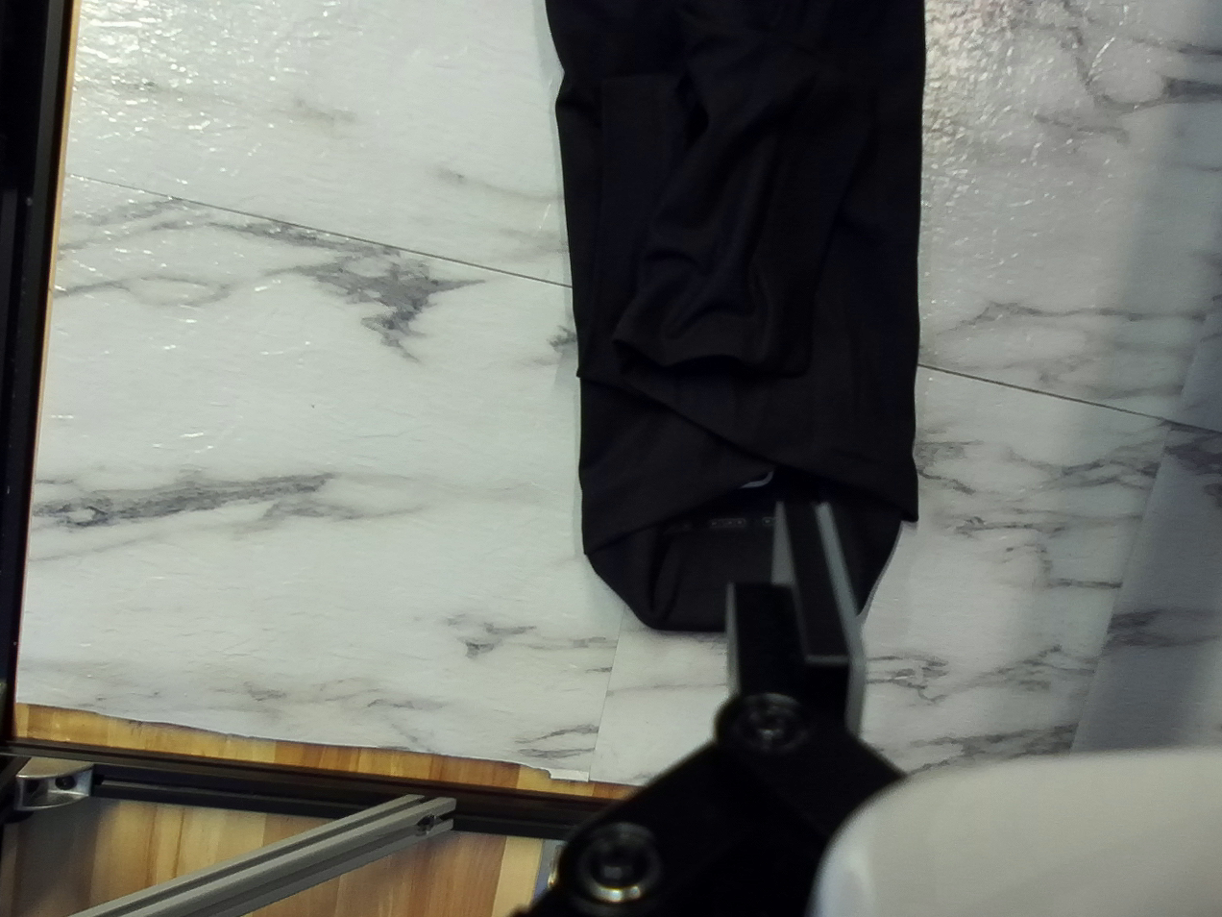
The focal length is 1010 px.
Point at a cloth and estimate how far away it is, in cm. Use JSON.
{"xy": [739, 102], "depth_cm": 48.0}
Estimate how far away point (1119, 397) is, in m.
0.604
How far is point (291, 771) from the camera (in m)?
0.565
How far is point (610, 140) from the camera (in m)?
0.501
